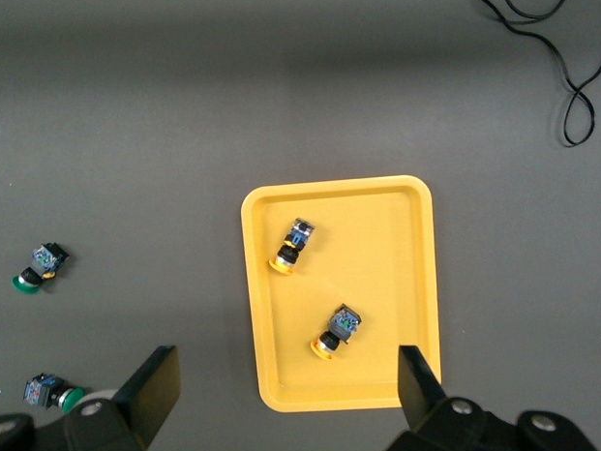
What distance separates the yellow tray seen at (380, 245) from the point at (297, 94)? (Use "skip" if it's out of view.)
The distance from the yellow tray seen at (380, 245) to the point at (297, 94) is 25.2cm.
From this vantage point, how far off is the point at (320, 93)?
The point at (320, 93) sits 54.2cm from the camera.
